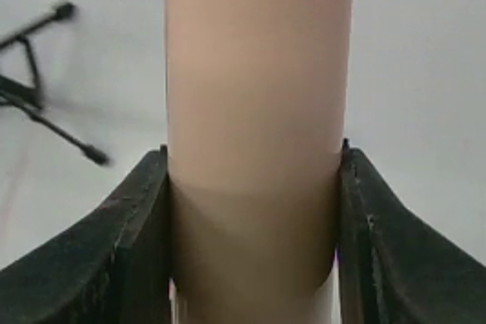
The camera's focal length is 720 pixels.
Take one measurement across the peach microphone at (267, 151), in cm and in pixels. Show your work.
Physical size ≈ 3.0 cm
Edge pixels: (168, 151), (341, 151)
Size in pixels = 341 - 168 = 173 px
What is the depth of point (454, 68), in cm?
50.5
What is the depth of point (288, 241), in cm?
12.4
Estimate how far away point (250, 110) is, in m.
0.11
